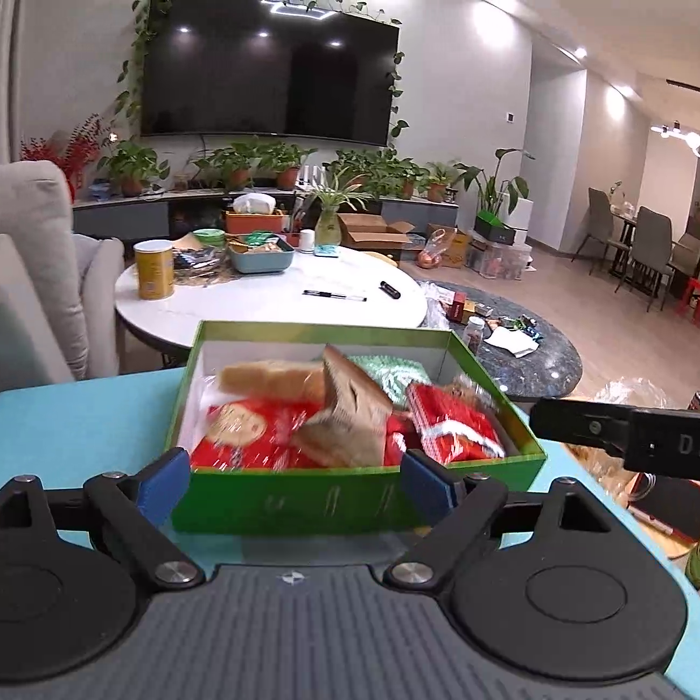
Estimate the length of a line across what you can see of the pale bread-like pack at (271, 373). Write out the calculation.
Actual size ≈ 3.5 cm
Opposite edges: (269, 400), (273, 359)
Size in the image = √((273 - 269)² + (400 - 359)²) = 41 px
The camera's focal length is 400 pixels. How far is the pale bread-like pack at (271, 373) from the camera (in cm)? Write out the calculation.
Depth = focal length · actual size / size in the image = 400 · 3.5 / 41 = 34.1 cm
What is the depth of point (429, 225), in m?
2.625
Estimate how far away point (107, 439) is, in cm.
33.9
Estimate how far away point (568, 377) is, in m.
0.847
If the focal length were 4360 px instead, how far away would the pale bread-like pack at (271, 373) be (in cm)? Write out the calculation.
Depth = focal length · actual size / size in the image = 4360 · 3.5 / 41 = 372.2 cm
